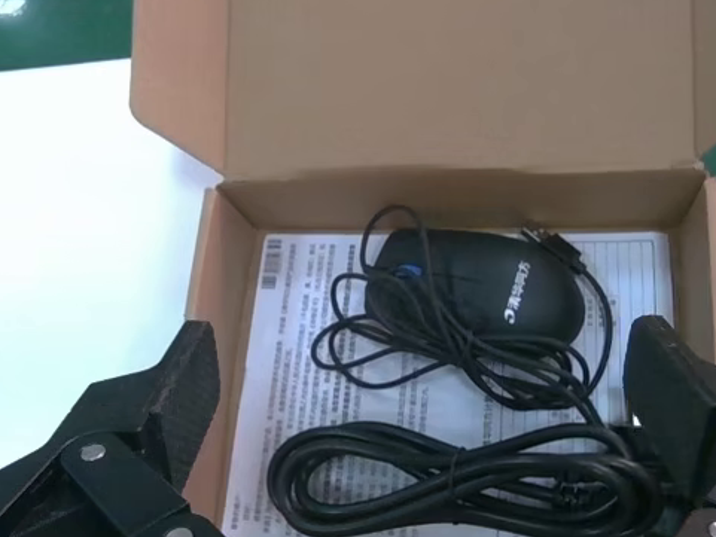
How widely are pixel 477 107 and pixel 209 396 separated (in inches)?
7.85

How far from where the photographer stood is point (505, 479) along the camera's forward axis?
253 millimetres

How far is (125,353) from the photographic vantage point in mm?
384

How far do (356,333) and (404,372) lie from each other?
0.099ft

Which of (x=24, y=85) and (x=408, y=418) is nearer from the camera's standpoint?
(x=408, y=418)

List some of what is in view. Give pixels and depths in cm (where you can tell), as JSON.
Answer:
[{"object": "coiled black cable", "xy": [465, 479]}, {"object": "printed white sheet", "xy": [293, 381], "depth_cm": 33.0}, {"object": "black mouse", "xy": [474, 286], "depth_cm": 28.9}, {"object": "box", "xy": [465, 87], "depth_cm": 29.4}]

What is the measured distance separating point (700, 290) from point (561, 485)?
9.6 centimetres

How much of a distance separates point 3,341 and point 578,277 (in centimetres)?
34.2

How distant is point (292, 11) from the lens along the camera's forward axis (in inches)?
12.79

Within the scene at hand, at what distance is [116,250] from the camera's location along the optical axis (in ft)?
1.331

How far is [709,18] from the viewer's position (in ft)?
0.855

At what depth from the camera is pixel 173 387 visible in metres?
0.121

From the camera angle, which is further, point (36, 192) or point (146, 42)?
point (36, 192)

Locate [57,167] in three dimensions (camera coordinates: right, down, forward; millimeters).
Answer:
(-196, -66, 436)

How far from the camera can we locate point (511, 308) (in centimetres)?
28.2

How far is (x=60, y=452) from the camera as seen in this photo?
99mm

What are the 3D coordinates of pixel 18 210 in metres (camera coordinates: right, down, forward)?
(-0.221, -0.037, 0.433)

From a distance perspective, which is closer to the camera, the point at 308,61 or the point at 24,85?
the point at 308,61
